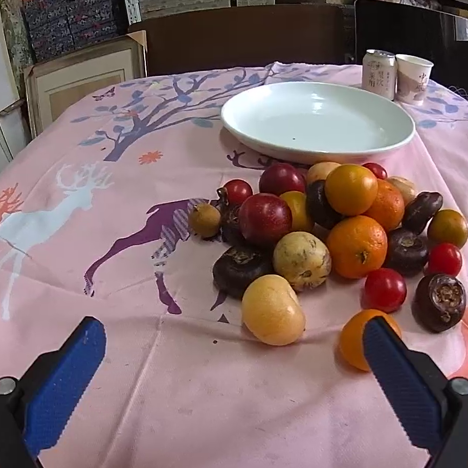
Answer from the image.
> Where would the paper cup be in the camera's coordinate system (x right, y down, z forward)? Give x, y, z in m.
(0.314, -0.286, 0.433)
